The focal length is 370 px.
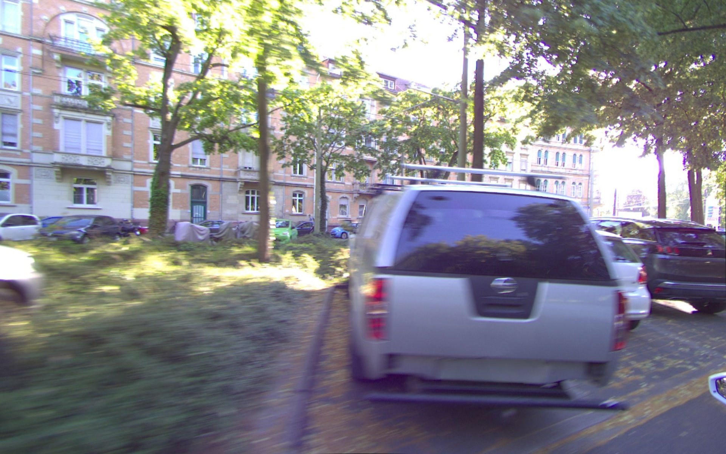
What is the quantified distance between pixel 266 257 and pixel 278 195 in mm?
29377

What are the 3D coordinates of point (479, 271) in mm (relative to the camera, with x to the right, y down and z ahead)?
(715, 251, 2340)

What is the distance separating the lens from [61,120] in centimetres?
2603

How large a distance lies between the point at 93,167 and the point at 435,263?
33219 millimetres

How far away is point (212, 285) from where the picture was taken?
5008mm

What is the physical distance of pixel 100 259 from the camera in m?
6.54

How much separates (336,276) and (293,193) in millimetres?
34858

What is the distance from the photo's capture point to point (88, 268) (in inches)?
238

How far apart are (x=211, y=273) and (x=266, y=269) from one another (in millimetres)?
834

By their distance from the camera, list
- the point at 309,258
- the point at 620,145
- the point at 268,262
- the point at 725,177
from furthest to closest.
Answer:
the point at 725,177 → the point at 620,145 → the point at 309,258 → the point at 268,262

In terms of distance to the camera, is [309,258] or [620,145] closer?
[309,258]

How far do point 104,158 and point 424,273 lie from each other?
106ft

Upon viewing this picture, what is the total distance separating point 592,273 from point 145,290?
467 cm

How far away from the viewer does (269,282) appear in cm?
524

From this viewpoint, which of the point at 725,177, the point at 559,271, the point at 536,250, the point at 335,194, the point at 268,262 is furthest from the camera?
the point at 335,194

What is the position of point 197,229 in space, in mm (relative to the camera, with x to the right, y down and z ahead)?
(-8237, -1, 18281)

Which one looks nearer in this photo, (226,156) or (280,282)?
(280,282)

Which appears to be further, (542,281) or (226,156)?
(226,156)

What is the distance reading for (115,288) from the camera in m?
4.52

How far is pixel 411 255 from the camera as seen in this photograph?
2318mm

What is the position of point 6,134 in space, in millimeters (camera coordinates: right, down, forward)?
(-24484, -6202, 25380)

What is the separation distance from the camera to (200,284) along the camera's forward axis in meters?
4.79

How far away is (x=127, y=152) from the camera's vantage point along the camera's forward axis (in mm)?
28986
